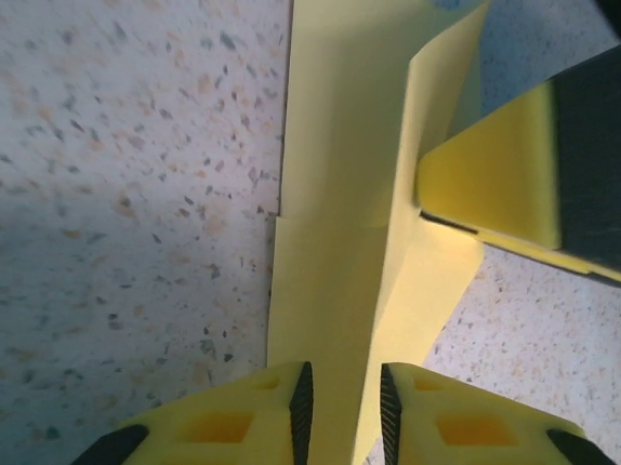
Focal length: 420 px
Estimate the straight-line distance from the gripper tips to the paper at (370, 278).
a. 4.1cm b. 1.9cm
a
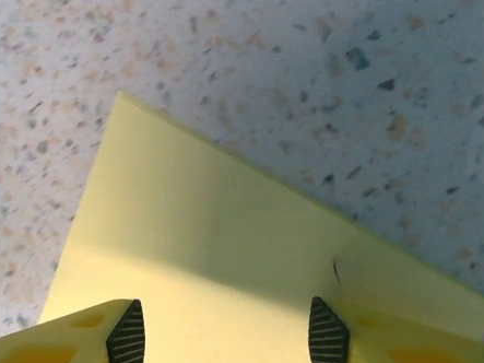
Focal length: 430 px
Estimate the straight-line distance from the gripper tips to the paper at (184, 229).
2.4cm
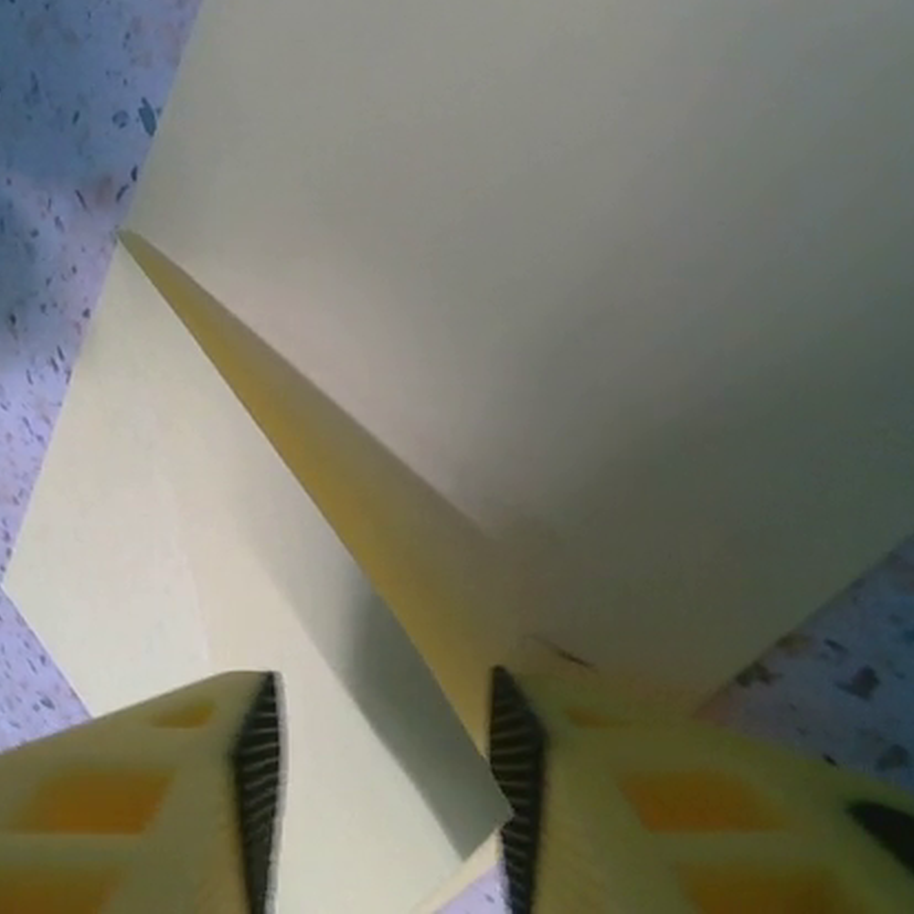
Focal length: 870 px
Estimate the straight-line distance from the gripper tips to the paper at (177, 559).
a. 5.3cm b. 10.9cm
a
